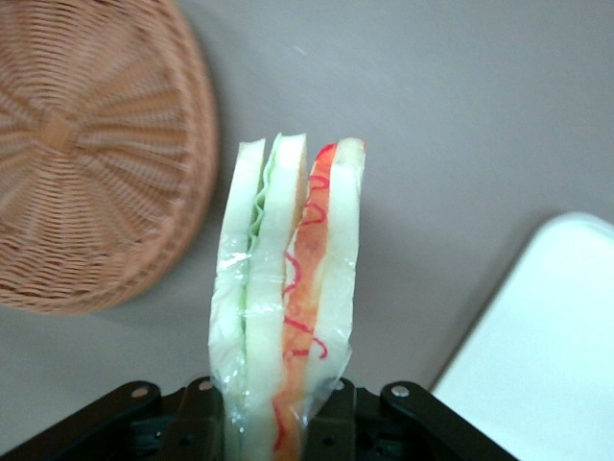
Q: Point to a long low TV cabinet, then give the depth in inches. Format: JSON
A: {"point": null, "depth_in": null}
Q: Point to the plastic-wrapped triangular white-bread sandwich. Format: JSON
A: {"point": [286, 307]}
Q: How far apart, point to point, are the spot at <318, 400> and the spot at <191, 106>? I need it in inches. Format: JSON
A: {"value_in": 10.0}
